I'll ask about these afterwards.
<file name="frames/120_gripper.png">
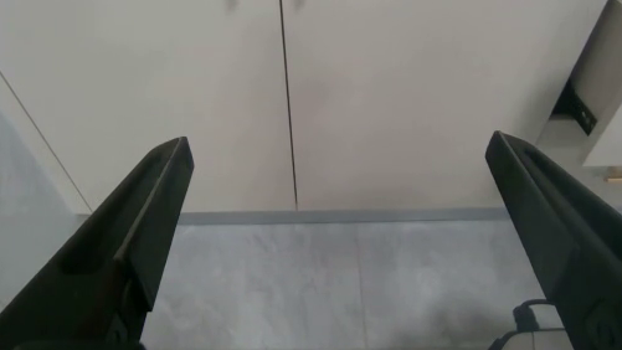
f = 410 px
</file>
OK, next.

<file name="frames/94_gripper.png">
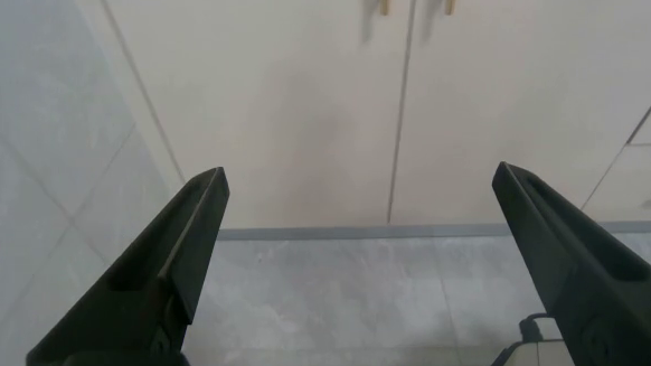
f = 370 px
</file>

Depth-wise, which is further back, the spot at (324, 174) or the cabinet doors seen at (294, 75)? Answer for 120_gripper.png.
The farther one is the spot at (324, 174).

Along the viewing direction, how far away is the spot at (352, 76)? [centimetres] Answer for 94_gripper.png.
It's roughly 54.4 centimeters from the lens.

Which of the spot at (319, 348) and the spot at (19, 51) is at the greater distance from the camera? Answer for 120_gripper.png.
The spot at (319, 348) is further.

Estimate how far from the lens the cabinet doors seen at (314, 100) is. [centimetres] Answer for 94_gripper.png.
That's 57.0 centimeters.

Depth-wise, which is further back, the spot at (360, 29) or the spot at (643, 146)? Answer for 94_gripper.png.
I'd go with the spot at (643, 146).

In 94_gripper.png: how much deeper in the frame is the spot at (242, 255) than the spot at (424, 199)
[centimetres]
About 12.7 centimeters further away.

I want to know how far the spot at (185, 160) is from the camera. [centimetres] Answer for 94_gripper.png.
About 64.6 centimeters.

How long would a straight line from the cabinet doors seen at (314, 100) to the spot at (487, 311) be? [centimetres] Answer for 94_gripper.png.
They're about 55.3 centimeters apart.

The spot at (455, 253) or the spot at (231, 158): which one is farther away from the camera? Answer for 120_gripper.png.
The spot at (455, 253) is further.

